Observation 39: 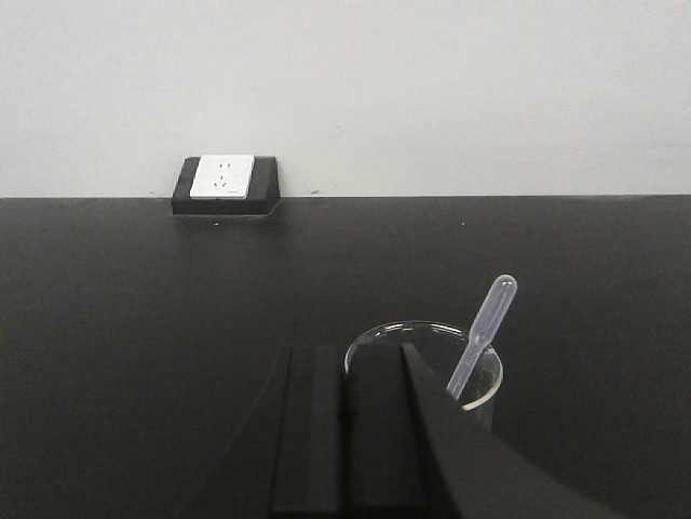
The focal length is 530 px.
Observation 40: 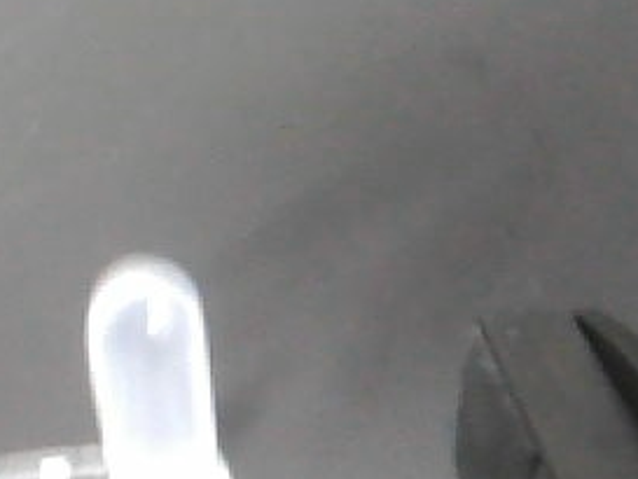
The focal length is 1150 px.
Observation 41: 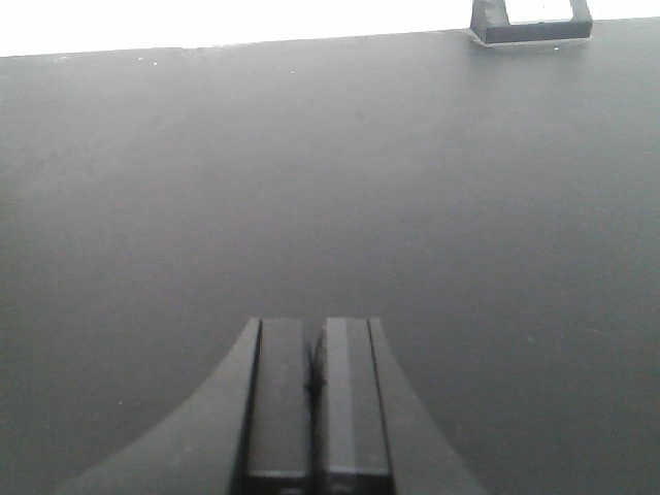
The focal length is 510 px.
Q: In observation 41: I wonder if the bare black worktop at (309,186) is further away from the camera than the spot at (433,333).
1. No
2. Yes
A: 2
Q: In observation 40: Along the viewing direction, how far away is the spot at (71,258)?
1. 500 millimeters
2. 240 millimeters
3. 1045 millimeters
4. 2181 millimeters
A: 2
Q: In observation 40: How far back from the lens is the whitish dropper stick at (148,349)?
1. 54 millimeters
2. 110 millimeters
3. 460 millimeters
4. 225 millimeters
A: 4
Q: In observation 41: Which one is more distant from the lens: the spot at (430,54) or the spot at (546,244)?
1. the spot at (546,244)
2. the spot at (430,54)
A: 2
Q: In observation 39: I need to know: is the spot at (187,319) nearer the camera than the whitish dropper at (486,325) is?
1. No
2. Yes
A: 1
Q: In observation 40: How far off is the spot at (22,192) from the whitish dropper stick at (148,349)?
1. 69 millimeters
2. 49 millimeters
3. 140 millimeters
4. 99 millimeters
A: 2
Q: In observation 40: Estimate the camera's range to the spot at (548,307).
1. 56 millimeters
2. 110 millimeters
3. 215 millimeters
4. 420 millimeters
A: 3
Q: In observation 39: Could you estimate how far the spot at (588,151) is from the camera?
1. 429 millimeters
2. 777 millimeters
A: 2
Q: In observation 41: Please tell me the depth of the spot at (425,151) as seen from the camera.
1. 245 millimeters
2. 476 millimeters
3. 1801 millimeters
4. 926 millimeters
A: 2
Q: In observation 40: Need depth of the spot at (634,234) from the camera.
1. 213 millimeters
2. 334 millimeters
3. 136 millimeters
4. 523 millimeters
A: 1
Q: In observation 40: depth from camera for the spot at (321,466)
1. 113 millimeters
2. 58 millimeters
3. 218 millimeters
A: 3
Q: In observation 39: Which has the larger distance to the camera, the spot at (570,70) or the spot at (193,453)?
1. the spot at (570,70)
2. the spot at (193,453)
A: 1
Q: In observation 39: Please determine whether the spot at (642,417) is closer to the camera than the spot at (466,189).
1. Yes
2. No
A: 1
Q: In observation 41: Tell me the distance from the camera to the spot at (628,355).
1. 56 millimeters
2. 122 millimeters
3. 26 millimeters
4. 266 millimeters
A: 4
